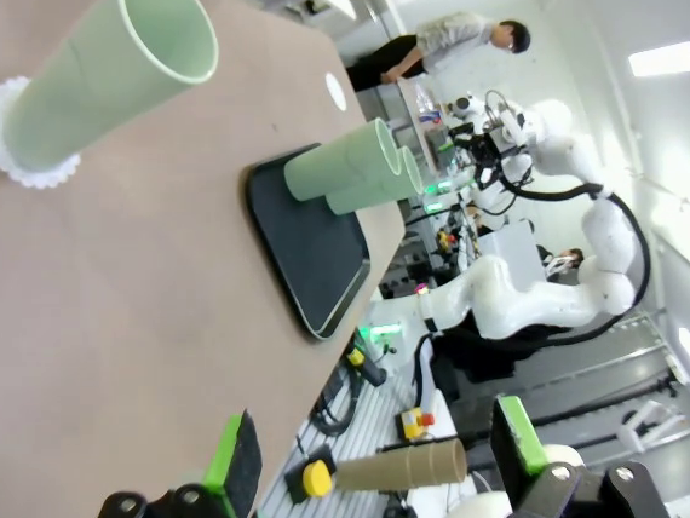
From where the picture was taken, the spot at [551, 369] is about 402.6 centimeters away.
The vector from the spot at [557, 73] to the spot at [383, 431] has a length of 473.4 centimeters.
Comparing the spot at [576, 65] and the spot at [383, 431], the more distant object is the spot at [576, 65].
